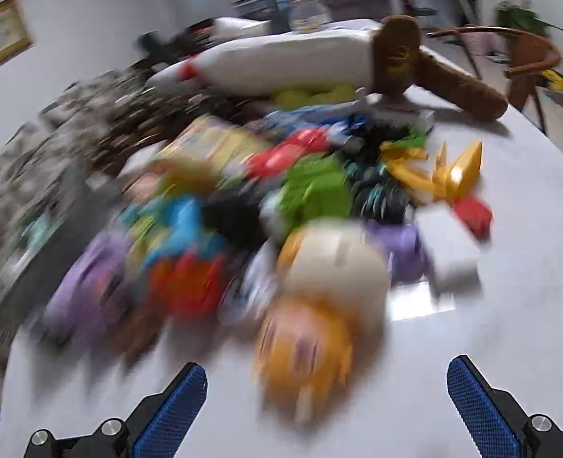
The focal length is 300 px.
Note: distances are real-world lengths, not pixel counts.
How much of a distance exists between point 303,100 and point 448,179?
0.169 meters

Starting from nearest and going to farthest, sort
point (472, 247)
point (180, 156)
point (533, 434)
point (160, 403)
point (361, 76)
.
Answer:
point (533, 434), point (160, 403), point (472, 247), point (180, 156), point (361, 76)

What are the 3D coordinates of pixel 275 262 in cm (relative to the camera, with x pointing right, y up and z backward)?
(-0.4, -2.0, -17.7)

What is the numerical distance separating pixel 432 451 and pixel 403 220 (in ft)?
0.445

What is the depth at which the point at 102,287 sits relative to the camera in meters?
0.190

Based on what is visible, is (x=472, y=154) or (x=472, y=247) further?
(x=472, y=154)

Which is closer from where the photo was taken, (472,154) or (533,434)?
(533,434)

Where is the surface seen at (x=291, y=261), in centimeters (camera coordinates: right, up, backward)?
(0.5, -1.5, -13.7)

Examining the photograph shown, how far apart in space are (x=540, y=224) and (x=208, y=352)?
0.821 feet

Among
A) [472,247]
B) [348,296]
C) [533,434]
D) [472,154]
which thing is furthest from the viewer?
[472,154]

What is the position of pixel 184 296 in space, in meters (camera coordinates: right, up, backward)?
(-0.058, -0.038, -0.167)

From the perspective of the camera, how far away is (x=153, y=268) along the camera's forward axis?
6.46 inches

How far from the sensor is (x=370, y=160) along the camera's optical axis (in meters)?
0.215

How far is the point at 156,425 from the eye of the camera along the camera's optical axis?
0.213 feet

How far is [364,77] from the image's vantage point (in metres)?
0.278

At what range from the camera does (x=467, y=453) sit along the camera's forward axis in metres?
0.089

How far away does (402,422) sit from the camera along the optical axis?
11.3 cm

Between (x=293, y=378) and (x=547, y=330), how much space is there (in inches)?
5.75

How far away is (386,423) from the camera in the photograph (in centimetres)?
11.5

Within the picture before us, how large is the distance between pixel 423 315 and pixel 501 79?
2.820 m

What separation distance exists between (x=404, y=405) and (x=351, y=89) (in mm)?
282

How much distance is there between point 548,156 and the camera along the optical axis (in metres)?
0.200

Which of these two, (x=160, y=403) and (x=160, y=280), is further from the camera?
(x=160, y=280)
